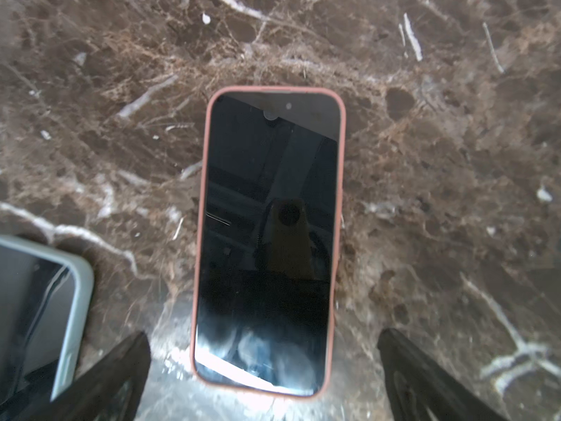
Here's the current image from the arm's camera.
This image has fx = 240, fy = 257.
What depth would a depth sensor at the camera report for the spot at pixel <227, 271> in inches? Round it. 5
Looking at this photo, what's the depth of the spot at pixel <87, 111> in inches? Round it. 5
Please report the distance between the lens and the spot at pixel <241, 374>. [inches] Round it. 5
camera to the spot at pixel <492, 369> distance pls
[inches] Round it. 5
